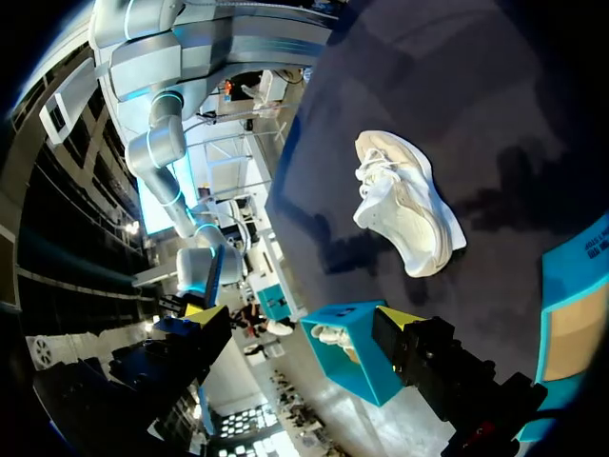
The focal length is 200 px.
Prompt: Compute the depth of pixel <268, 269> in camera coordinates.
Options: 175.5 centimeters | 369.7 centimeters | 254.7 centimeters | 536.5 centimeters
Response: 175.5 centimeters

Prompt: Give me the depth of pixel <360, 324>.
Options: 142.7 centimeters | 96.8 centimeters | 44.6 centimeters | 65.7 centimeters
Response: 44.6 centimeters

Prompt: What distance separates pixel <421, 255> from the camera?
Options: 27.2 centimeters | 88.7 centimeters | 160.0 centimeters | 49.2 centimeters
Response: 27.2 centimeters

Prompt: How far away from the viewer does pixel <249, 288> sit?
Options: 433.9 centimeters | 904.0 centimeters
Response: 433.9 centimeters

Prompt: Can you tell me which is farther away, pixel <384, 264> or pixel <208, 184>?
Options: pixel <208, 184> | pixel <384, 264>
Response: pixel <208, 184>

